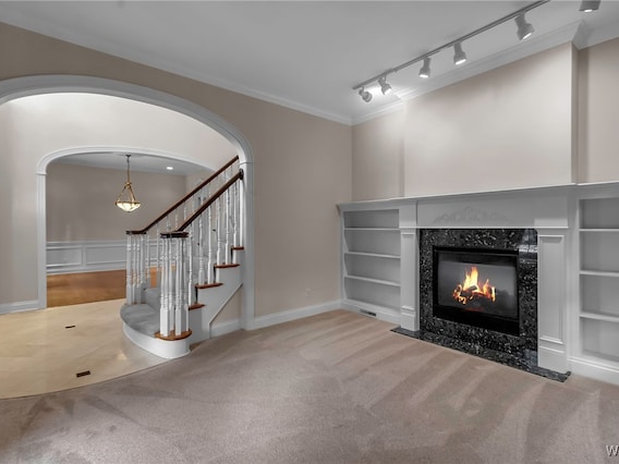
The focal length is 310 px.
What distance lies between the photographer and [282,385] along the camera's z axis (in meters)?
2.55

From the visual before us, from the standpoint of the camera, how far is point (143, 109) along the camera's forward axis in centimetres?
608

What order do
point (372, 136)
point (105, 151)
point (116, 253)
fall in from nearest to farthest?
point (372, 136) → point (105, 151) → point (116, 253)

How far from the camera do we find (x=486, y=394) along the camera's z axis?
2.32 metres

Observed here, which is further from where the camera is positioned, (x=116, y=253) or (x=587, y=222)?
(x=116, y=253)

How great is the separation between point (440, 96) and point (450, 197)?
1233 millimetres

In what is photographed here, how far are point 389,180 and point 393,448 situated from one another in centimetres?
332

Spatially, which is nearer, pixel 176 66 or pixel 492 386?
pixel 492 386

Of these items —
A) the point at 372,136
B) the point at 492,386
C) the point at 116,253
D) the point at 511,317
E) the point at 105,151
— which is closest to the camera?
the point at 492,386

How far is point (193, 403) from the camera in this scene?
2.33m

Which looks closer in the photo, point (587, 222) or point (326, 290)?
point (587, 222)

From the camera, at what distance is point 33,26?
2644 millimetres

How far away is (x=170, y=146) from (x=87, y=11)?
4.04m

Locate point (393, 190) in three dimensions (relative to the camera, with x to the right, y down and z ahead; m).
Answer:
(1.19, -0.59, 4.31)

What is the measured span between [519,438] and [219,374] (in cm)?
227

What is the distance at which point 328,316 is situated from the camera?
442 cm

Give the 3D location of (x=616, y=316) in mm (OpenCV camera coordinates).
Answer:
(2581, 709, 2497)

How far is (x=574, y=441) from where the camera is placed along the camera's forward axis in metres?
1.79

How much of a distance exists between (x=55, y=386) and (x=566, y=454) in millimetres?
3639

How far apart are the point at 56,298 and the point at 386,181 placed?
6.00m

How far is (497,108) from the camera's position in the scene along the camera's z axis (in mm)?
3081

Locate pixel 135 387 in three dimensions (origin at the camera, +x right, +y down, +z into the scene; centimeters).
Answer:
(-140, 126, 259)

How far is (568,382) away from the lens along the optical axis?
2.47 m
